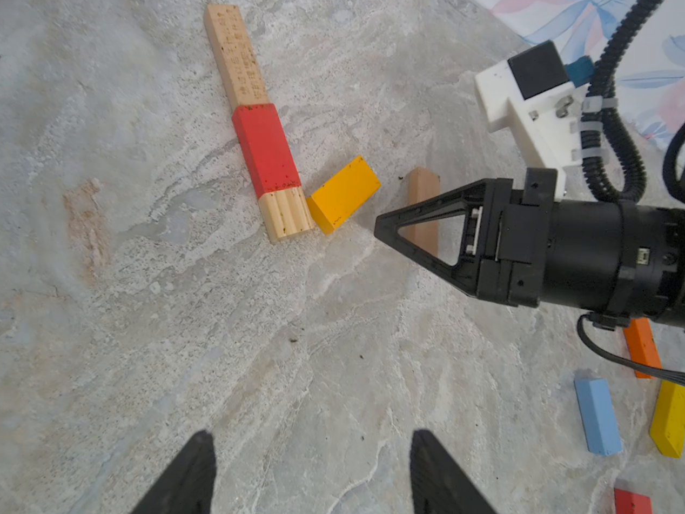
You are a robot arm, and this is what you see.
left or right of the gripper, the red block at (255, 120)? Tell me briefly. Easy: left.
Along the tool's pointing axis, how far past the tip is the small wood block at (223, 21)? Tell me briefly. About 23.3 cm along the axis.
Tell me how far into the scene the light blue block at (590, 388) sits, measured from the camera. Tell me briefly. Around 34.5 cm.
How far laterally do the gripper fingers have to travel to be aligned with the yellow-orange block at (342, 195)? Tell me briefly. I'd say 2.0 cm right.
Does the small wood block at (223, 21) lie on the left-hand or right-hand side of the gripper? Tell me briefly. Confirmed: left.
